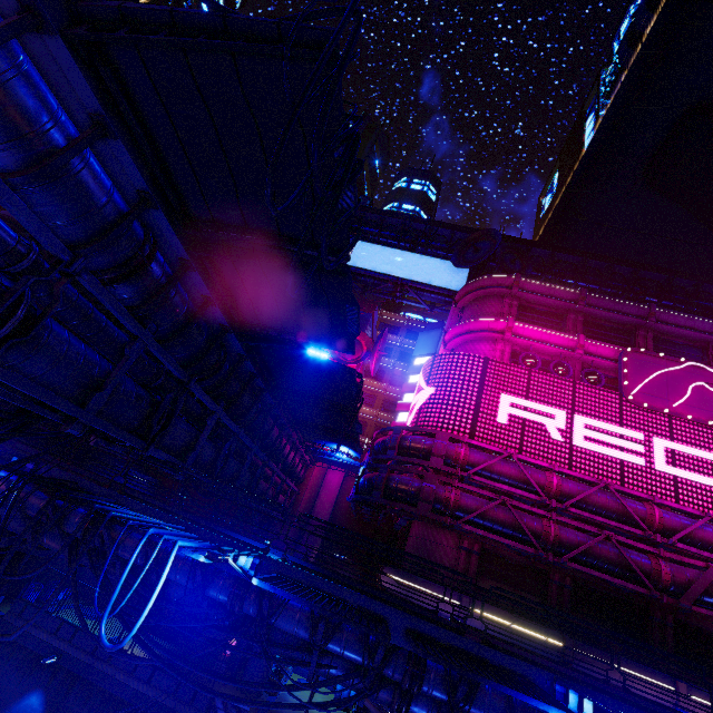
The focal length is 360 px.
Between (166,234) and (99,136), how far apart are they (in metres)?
2.50

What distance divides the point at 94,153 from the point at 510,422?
2291cm

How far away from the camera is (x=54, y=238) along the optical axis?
614 centimetres

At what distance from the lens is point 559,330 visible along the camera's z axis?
2814 centimetres

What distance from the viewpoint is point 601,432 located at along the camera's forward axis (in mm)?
21953

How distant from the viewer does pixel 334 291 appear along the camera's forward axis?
9305 mm

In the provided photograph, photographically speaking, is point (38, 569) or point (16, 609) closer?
point (38, 569)

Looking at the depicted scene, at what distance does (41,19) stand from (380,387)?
52803mm

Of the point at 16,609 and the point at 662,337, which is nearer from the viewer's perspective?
the point at 16,609

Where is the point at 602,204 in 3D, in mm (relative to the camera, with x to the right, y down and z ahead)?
(36197, -22408, 52531)

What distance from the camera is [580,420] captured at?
881 inches

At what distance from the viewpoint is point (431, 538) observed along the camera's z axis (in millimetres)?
21438

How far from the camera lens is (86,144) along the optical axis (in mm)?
6238

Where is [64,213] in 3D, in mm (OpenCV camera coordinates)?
(-5409, -2648, 6594)

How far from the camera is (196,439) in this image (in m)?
12.8

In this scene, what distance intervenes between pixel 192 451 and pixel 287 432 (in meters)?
10.2

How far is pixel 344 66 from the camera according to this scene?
14.1ft

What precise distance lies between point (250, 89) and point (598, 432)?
2492cm

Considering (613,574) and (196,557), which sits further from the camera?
(613,574)

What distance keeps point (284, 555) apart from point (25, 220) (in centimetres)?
898

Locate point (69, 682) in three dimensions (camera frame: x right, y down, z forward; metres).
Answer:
(-14.67, 16.67, 18.23)

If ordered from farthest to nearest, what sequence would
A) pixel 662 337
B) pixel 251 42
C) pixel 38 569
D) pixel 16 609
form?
pixel 662 337, pixel 16 609, pixel 38 569, pixel 251 42

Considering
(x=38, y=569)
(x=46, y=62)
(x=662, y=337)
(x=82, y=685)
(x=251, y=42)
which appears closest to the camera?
(x=251, y=42)
